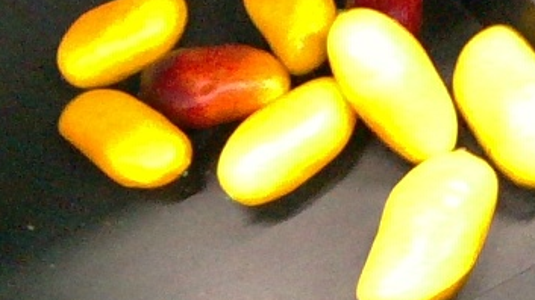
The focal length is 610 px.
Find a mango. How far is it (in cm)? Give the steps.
Location: (285, 138)
Edge pixels: (219, 185), (348, 105)
Span in pixels = √((348 - 219)² + (185 - 105)²) = 152 px
Actual span ≈ 10.1 cm
Distance from the camera = focal length × actual span / span in pixels = 610 × 10.1 / 152 = 40.5 cm
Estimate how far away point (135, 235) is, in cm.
44.7
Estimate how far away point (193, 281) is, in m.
0.420
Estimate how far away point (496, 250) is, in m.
0.364
